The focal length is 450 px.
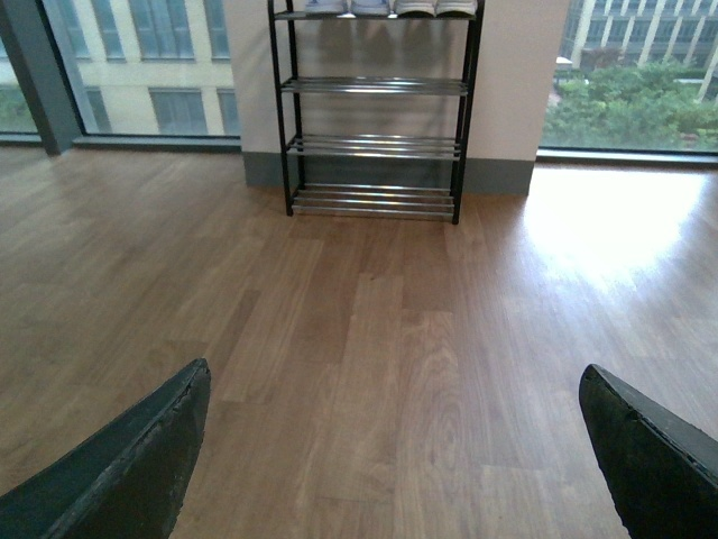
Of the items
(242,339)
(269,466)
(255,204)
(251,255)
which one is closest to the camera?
(269,466)

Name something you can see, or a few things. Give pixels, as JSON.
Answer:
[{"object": "rack", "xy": [374, 84]}]

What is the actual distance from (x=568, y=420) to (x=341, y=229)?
76.0 cm

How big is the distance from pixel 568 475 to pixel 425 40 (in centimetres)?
114.9

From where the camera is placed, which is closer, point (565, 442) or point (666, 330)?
point (565, 442)

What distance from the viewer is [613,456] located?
87mm

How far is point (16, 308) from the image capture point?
926mm

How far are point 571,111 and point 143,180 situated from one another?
5.282 feet

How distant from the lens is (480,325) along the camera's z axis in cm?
90.4

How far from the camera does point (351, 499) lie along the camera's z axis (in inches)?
23.45

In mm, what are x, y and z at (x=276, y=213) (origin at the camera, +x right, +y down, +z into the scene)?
(-247, -182, 1337)

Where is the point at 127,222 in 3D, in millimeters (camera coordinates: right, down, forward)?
(-664, -148, 1271)

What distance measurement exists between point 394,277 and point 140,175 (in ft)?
3.524

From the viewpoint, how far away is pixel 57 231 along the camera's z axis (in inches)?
47.80

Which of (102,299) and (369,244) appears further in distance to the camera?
(369,244)

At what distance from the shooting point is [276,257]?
1.122m

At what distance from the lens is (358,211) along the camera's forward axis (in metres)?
1.365

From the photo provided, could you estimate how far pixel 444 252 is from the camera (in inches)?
45.68
